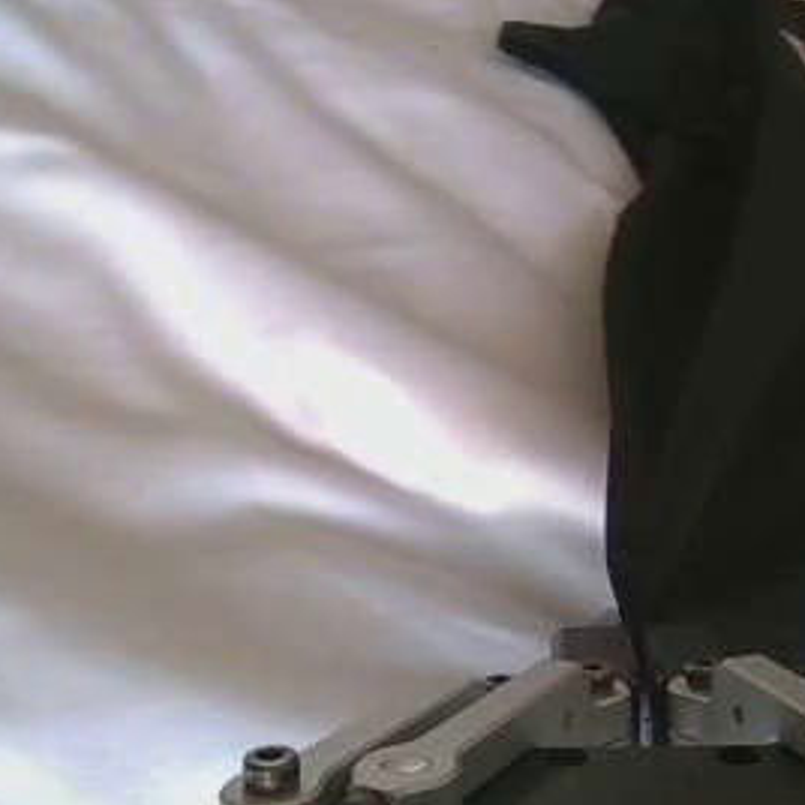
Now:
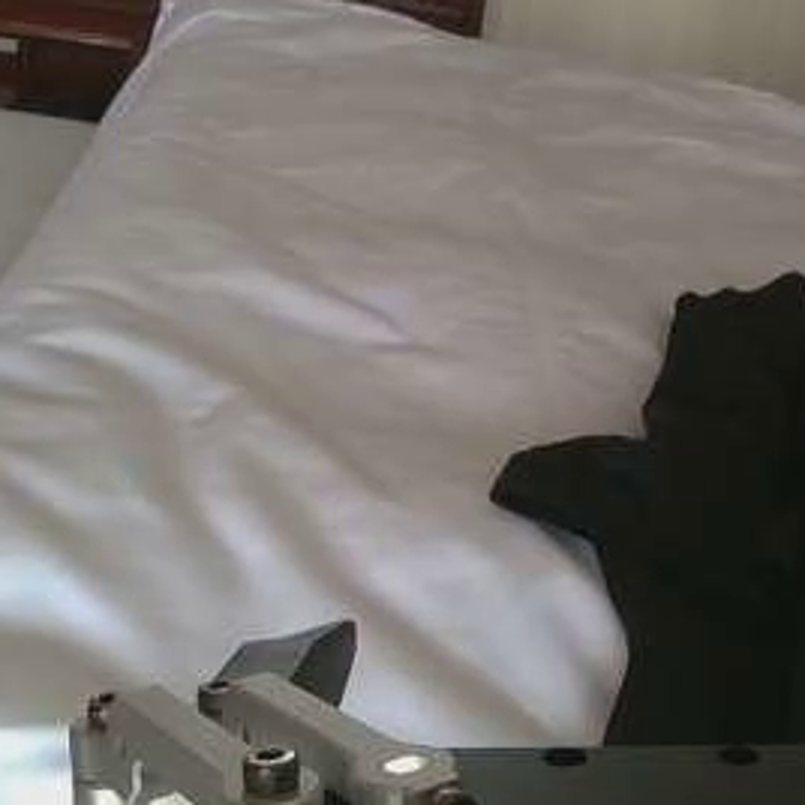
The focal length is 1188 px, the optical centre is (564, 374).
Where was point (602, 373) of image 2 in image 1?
[549, 5]
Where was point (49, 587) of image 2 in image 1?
[16, 47]
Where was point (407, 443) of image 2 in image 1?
[362, 16]
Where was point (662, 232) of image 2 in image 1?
out of view
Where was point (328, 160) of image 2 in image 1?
out of view
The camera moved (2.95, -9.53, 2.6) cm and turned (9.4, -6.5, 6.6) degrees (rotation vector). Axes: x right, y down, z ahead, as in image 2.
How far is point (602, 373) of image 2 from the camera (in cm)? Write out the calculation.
In image 1: (549, 5)
Lens distortion: small
Without the rotation = (549, 5) rotated by (-9.4, 6.5, -6.6) degrees = (652, 205)
Parallax in y = 205 - 373 = -168 px
Pixels from centre = 205 - 374 = -169 px
Depth = (focal length · move down - pixels from centre · move ahead) / parallax = (1188 · (-9.53) - (-169) · 2.6) / (-168) = (-11321.64 - (-439.4)) / (-168) = -10882.24 / (-168) = 64.8 cm
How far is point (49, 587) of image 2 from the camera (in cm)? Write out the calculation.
In image 1: (16, 47)
Lens distortion: small
Without the rotation = (16, 47) rotated by (-9.4, 6.5, -6.6) degrees = (163, 311)
Parallax in y = 311 - 587 = -276 px
Pixels from centre = 311 - 374 = -63 px
Depth = (focal length · move down - pixels from centre · move ahead) / parallax = (1188 · (-9.53) - (-63) · 2.6) / (-276) = (-11321.64 - (-163.8)) / (-276) = -11157.84 / (-276) = 40.4 cm
